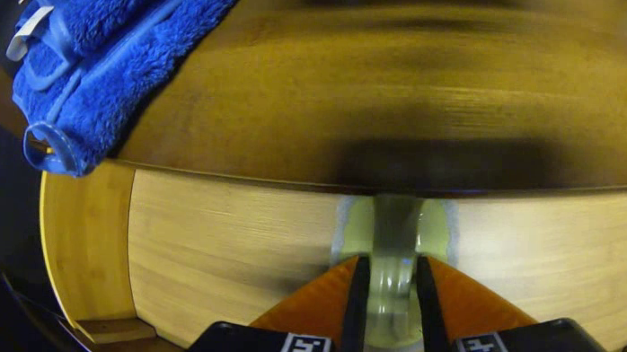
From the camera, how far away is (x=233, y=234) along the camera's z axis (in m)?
0.094

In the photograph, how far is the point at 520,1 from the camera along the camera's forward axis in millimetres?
70

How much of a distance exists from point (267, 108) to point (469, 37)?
6.8 centimetres

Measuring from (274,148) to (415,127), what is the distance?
0.038 metres

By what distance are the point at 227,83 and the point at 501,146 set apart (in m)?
0.087

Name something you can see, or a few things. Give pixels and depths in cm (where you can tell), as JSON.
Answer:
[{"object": "wooden countertop", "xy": [441, 70], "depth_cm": 7.2}, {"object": "folded blue towel", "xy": [145, 16]}]

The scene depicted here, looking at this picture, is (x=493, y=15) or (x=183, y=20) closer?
(x=493, y=15)

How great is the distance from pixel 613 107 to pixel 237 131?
11.8 centimetres

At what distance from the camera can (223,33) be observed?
102 mm

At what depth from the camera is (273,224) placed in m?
0.089

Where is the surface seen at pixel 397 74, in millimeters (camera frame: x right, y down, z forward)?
(23, -33, 76)

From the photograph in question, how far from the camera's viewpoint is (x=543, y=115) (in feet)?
0.197

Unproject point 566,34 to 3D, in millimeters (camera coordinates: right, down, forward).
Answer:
(84, -56, 62)

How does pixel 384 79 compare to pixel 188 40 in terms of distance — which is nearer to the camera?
pixel 384 79

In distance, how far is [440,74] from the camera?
0.072 metres

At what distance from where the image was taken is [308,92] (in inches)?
3.24

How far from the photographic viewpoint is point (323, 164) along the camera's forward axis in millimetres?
75

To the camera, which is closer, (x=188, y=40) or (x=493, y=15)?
(x=493, y=15)
